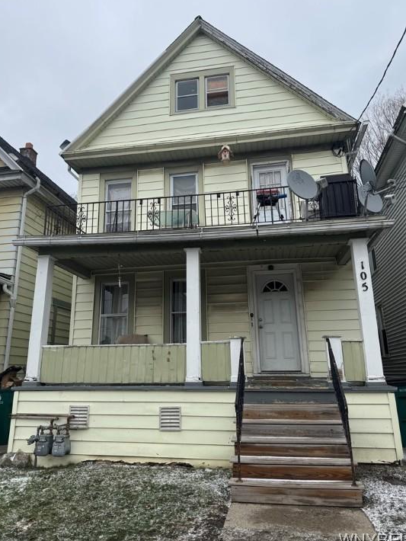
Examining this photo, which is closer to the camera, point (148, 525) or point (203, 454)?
point (148, 525)

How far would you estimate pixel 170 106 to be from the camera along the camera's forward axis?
9.42 meters

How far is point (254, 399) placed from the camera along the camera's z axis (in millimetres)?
6253

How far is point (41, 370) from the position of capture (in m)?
7.02

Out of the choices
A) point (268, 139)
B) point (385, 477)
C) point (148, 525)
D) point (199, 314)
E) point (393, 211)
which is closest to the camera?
point (148, 525)

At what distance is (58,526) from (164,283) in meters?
5.31

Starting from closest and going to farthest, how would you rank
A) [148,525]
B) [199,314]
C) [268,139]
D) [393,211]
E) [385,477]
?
[148,525] < [385,477] < [199,314] < [268,139] < [393,211]

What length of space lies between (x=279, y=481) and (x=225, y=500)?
691 mm

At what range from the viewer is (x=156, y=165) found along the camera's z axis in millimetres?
9157

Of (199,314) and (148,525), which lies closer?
(148,525)

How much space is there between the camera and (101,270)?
29.1 ft

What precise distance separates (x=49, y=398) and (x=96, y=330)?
213 cm

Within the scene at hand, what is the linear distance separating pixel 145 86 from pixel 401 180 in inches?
279

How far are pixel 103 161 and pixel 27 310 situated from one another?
445 cm

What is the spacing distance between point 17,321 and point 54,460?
4.39 meters

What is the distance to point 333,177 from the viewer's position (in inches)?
291

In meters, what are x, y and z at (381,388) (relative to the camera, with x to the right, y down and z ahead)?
(2.83, 1.87, 6.07)

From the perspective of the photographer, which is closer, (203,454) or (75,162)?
(203,454)

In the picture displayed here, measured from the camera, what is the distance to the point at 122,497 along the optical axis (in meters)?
4.71

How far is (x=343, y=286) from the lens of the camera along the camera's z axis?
8041 mm

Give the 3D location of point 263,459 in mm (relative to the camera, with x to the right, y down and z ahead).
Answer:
(776, 2430, 4933)

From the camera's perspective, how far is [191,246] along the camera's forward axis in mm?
7132

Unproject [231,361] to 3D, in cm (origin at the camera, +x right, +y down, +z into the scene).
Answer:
(50, 156, 653)
